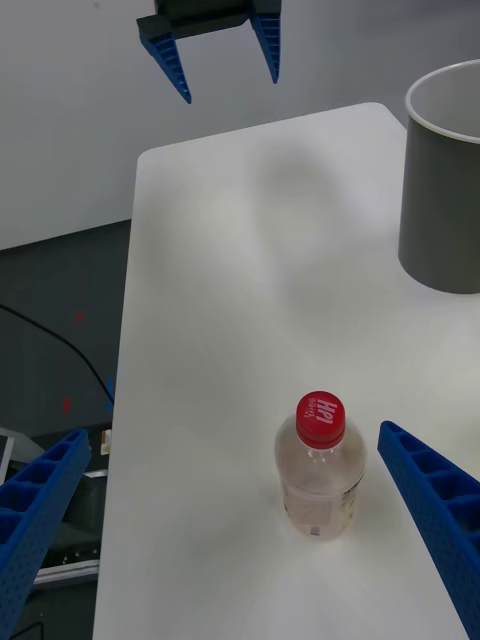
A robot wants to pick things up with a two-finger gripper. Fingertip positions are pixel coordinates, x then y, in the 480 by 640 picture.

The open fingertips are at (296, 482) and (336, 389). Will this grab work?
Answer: Yes

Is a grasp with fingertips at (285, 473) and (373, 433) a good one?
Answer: Yes

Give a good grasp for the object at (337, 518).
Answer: [[277, 413], [367, 450]]

